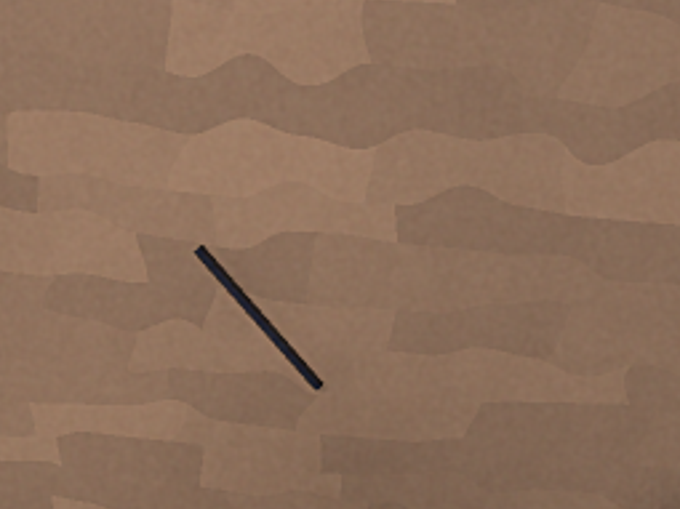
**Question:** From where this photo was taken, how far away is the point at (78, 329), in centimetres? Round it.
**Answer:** Around 23cm.

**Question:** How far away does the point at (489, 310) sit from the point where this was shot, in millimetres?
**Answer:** Around 238mm.

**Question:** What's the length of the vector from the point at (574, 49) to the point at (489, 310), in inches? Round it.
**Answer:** Around 3in.

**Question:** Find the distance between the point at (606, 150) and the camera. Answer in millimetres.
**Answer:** Around 224mm.

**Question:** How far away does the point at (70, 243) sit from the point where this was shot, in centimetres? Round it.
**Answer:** Around 21cm.

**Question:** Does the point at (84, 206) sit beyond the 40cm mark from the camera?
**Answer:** No.

